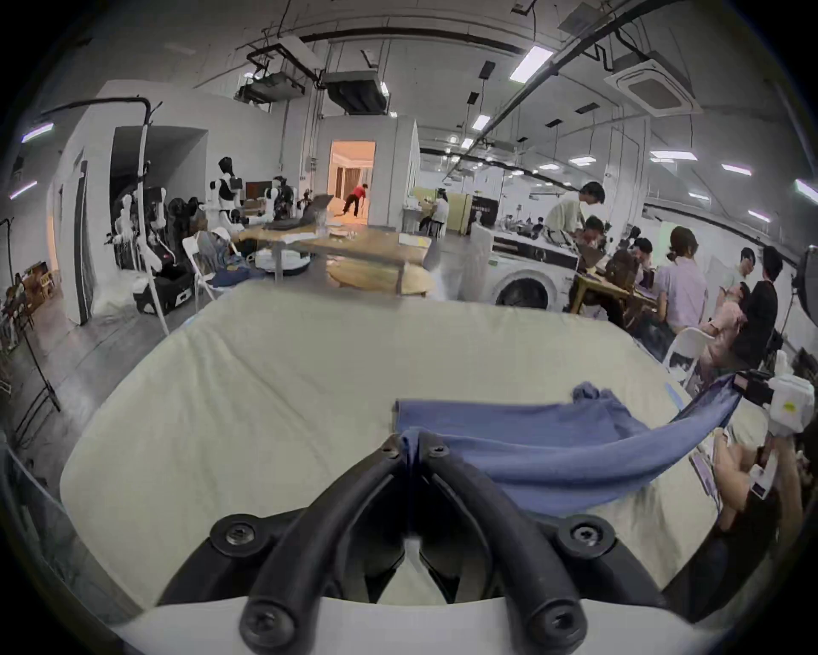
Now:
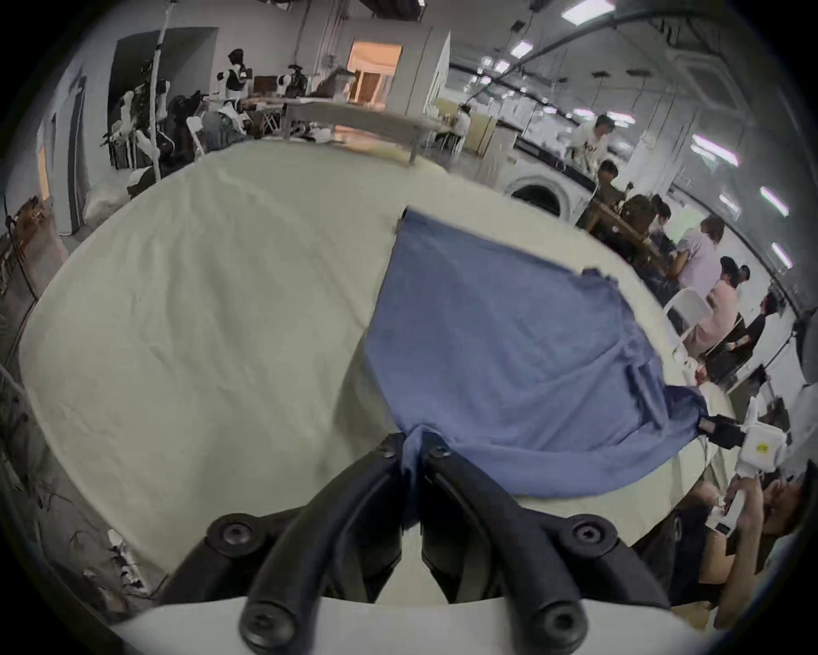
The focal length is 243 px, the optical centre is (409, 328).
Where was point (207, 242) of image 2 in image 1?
[232, 457]
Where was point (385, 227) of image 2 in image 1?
[382, 426]
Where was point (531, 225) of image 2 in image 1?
[520, 348]
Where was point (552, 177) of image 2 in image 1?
[534, 267]
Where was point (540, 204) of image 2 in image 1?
[527, 295]
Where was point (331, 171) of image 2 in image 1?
[324, 340]
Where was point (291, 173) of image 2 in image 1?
[288, 349]
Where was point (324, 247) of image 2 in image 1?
[334, 465]
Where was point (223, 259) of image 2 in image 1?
[252, 481]
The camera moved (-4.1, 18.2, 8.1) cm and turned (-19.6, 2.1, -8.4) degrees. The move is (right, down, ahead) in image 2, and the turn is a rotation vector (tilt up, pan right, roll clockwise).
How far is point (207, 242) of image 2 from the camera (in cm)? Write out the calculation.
In image 1: (232, 457)
Lens distortion: too large to triangulate
Estimated depth ≈ 25.1 cm
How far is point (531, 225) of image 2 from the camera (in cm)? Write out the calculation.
In image 1: (520, 348)
Lens distortion: too large to triangulate
Estimated depth ≈ 65.7 cm
